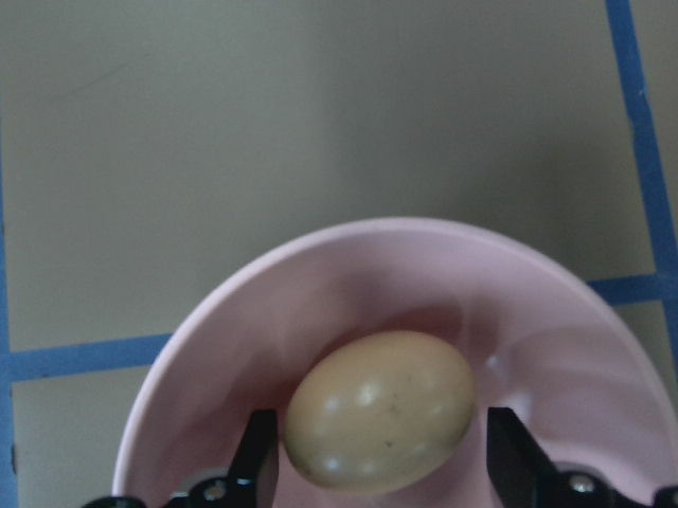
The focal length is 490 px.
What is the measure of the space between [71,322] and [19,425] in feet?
0.12

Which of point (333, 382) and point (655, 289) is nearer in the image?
point (333, 382)

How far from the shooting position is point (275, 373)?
0.16m

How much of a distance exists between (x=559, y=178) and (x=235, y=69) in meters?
0.13

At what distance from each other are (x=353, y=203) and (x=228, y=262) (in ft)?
0.16

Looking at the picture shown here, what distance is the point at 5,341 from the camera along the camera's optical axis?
6.59 inches

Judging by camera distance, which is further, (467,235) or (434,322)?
(434,322)

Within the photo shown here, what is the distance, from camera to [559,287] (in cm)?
14.5

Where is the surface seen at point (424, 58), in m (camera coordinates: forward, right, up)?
(0.185, 0.030, 0.074)

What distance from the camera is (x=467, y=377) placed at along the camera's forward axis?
14.4 centimetres

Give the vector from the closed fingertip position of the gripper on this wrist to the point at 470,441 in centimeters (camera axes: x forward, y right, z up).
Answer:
(0.7, 3.2, -0.6)

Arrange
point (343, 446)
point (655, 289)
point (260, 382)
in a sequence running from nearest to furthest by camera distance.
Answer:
point (343, 446) → point (260, 382) → point (655, 289)

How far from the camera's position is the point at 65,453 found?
16.4 cm

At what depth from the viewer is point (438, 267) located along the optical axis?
0.481ft

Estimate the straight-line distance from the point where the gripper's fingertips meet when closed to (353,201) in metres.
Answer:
0.08

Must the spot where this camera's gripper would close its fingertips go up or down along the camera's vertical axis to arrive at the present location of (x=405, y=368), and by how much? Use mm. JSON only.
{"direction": "up", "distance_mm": 26}

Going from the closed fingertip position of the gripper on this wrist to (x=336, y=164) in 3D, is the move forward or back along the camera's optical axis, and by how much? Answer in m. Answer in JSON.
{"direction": "forward", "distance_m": 0.019}

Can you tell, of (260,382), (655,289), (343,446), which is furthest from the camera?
(655,289)

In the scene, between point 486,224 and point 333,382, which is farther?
point 486,224

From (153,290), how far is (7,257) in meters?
0.05

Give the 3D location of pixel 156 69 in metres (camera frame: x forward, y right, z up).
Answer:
(0.180, -0.069, 0.068)

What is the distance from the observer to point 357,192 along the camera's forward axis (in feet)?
0.59

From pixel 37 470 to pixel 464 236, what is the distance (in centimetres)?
15.9

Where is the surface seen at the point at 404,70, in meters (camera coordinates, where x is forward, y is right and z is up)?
(0.184, 0.023, 0.069)

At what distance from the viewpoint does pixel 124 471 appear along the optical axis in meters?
0.12

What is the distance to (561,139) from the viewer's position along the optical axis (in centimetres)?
18.4

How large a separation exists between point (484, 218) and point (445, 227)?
0.05 meters
